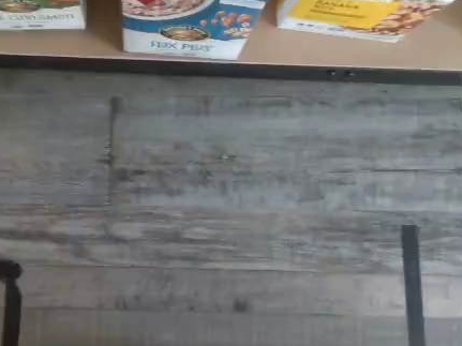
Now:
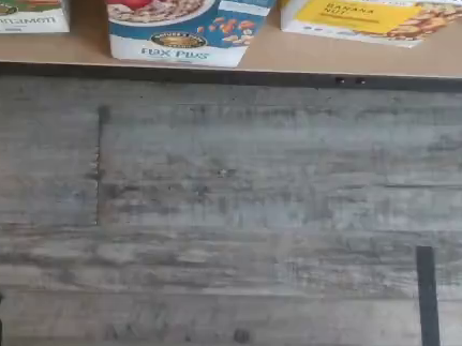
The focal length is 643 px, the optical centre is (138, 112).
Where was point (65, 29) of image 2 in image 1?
[82, 26]
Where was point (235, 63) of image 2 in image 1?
[235, 56]
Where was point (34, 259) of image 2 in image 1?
[51, 236]
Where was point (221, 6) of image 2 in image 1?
[222, 1]
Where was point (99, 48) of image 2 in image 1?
[111, 44]
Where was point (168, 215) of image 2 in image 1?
[174, 197]
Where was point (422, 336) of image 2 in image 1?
[407, 307]
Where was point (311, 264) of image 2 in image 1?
[304, 241]
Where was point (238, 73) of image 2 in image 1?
[238, 65]
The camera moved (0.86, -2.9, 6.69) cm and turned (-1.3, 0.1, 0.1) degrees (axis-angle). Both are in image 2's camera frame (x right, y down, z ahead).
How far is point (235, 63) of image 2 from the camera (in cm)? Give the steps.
In image 1: (235, 56)
Lens distortion: small
Without the rotation = (235, 56) rotated by (1.3, -0.1, -0.1) degrees = (234, 41)
Parallax in y = 41 − 63 = -22 px
Pixels from centre = 41 − 112 = -71 px
Depth = (focal length × move down − pixels from centre × move ahead) / parallax = (643 × (-2.9) − (-71) × 6.69) / (-22) = (-1864.7 − (-474.99)) / (-22) = -1389.71 / (-22) = 63.2 cm
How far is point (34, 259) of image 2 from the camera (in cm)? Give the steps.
In image 1: (51, 236)
Lens distortion: small
Without the rotation = (51, 236) rotated by (1.3, -0.1, -0.1) degrees = (50, 221)
Parallax in y = 221 − 259 = -38 px
Pixels from centre = 221 − 112 = 109 px
Depth = (focal length × move down − pixels from centre × move ahead) / parallax = (643 × (-2.9) − 109 × 6.69) / (-38) = (-1864.7 − 729.21) / (-38) = -2593.91 / (-38) = 68.3 cm
